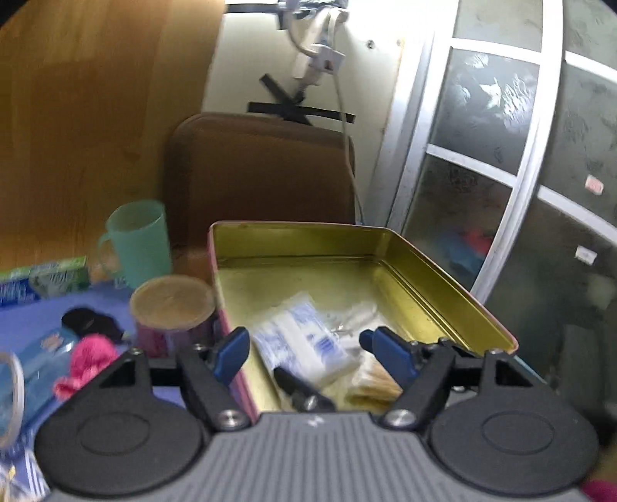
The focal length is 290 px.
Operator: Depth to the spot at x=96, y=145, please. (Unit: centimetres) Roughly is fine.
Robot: Approximately 29 cm
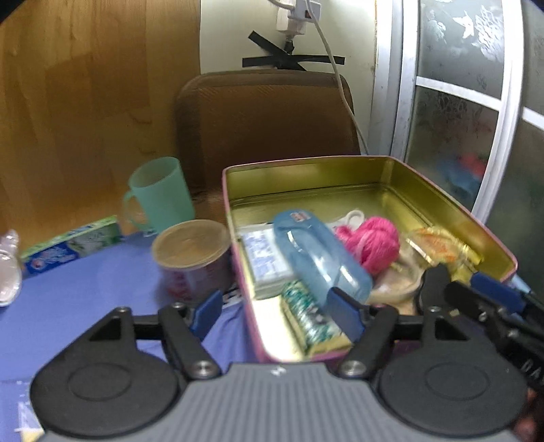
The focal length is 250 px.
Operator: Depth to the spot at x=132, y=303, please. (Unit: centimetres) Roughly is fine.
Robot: Approximately 25 cm
